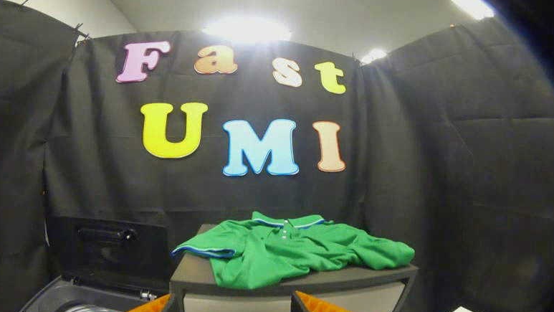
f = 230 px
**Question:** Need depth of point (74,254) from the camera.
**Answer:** 15.6 inches

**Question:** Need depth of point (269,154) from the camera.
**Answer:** 44.3 inches

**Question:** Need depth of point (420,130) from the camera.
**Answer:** 40.6 inches

